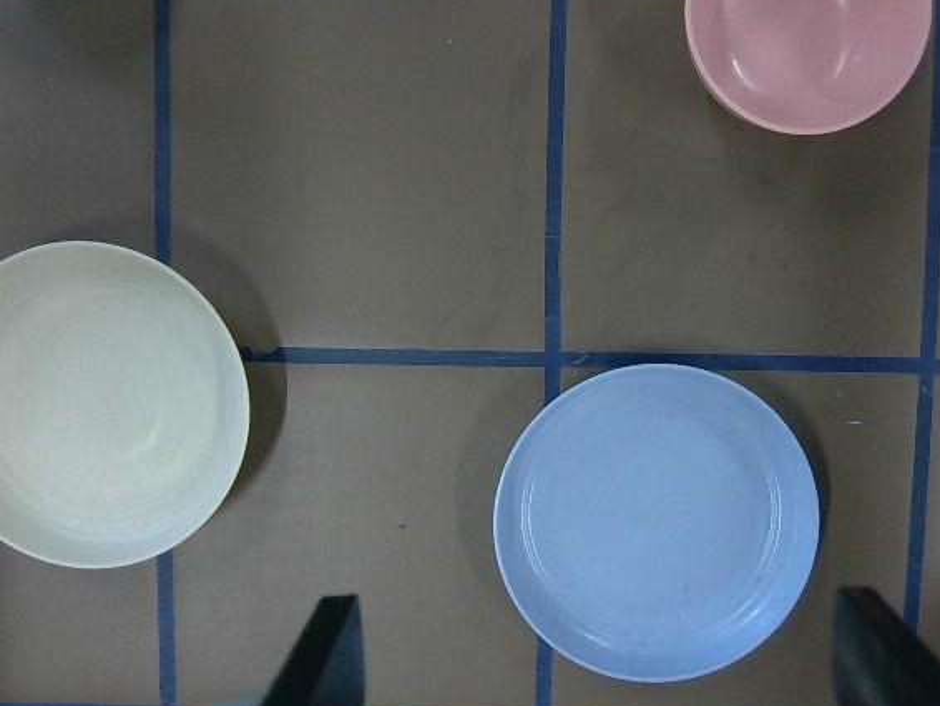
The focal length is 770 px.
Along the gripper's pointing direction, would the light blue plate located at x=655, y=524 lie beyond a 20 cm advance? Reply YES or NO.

YES

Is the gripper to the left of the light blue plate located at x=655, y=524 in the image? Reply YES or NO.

YES

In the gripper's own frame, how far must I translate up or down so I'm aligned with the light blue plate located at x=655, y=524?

down 10.0 cm

